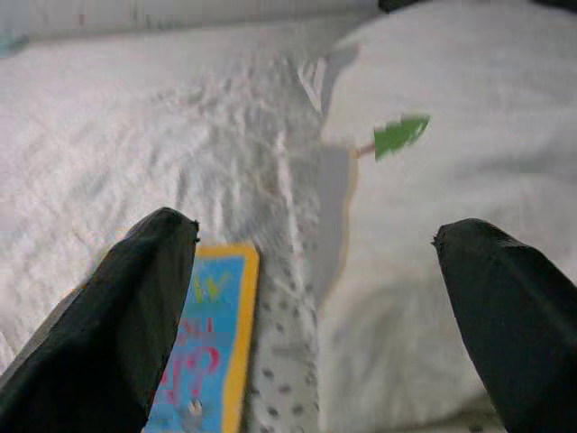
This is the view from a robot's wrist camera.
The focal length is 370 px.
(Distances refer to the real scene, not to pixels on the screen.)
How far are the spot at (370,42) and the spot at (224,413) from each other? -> I'd say 39.6 cm.
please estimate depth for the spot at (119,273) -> Maybe 6.6 cm.
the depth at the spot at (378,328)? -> I'd estimate 23.8 cm.
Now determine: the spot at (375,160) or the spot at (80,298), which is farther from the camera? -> My answer is the spot at (375,160).
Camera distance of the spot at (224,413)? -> Looks like 24.9 cm.
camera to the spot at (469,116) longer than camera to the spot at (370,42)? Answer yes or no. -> no
